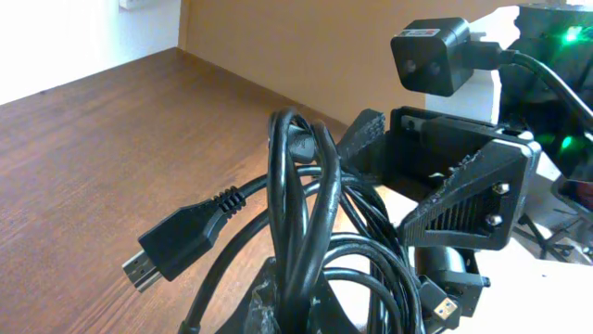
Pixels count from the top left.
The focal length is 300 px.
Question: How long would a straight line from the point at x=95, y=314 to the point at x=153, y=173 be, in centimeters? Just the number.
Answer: 24.3

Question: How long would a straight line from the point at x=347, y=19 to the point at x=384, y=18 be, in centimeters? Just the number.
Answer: 9.1

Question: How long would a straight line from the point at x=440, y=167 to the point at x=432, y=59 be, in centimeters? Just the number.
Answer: 7.4

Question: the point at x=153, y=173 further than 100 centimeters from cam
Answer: nope

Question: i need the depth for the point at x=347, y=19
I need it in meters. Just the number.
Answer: 0.758

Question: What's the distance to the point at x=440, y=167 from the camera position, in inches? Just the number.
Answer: 8.3

